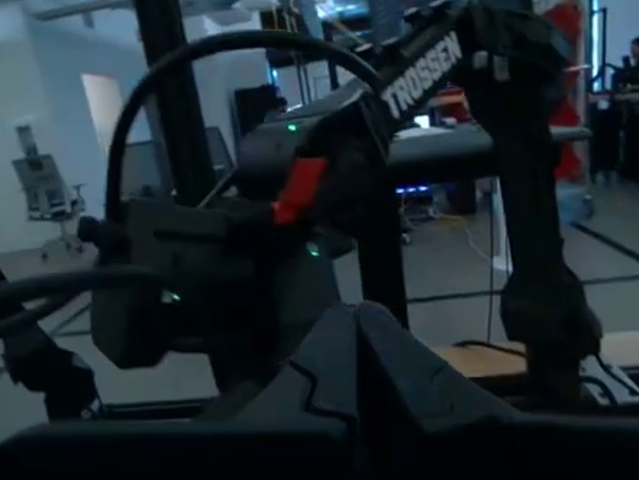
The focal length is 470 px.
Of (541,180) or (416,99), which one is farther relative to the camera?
(541,180)

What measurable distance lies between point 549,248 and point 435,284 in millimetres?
2512

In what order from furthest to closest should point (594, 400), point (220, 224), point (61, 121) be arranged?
1. point (61, 121)
2. point (594, 400)
3. point (220, 224)

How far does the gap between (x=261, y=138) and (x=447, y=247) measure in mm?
3425

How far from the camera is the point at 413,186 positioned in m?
0.900

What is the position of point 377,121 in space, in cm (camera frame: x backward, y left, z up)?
(-28.4, -3.4, 7.1)

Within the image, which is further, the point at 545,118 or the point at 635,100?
the point at 635,100

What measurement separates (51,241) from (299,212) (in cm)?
531.0

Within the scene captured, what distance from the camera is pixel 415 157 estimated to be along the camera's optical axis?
0.871 meters

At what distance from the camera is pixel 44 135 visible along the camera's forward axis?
14.968 feet

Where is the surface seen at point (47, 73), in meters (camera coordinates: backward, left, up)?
(-4.499, 2.659, 1.626)

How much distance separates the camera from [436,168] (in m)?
0.874

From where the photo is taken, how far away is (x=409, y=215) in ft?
14.611

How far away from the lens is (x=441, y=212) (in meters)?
4.348

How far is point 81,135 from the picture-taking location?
469.1 centimetres

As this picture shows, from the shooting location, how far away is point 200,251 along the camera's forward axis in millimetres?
221

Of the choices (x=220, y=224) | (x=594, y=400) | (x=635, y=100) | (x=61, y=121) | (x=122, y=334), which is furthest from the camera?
(x=61, y=121)

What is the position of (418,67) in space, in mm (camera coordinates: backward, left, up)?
(-311, -64, 113)

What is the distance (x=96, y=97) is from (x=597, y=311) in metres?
4.722

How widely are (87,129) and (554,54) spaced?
514.5 cm

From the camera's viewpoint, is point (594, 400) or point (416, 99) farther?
point (594, 400)

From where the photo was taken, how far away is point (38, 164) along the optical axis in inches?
172.61

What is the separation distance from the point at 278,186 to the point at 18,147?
207.17 inches
